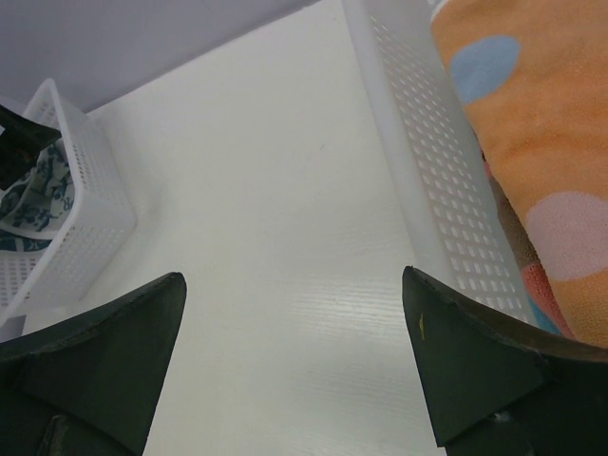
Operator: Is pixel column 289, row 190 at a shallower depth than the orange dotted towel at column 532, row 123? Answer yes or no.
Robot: No.
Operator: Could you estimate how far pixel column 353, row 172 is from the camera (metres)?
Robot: 0.351 m.
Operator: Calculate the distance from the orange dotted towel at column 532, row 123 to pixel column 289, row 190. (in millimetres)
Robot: 239 mm.
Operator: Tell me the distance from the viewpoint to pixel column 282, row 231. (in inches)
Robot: 15.0 in.
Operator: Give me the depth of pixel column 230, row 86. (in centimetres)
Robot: 49.1 cm.
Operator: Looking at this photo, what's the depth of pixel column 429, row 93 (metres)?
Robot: 0.266 m.
